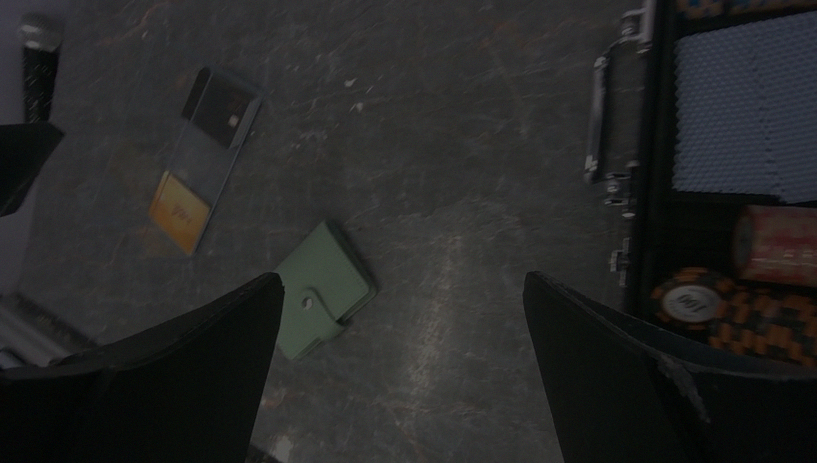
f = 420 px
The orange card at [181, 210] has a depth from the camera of 457 mm.
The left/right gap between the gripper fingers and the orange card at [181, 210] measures 247 mm to the left.
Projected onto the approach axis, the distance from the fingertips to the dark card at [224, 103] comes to 297 mm.
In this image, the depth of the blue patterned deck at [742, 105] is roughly 219 mm.
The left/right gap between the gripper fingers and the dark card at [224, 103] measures 189 mm to the left.
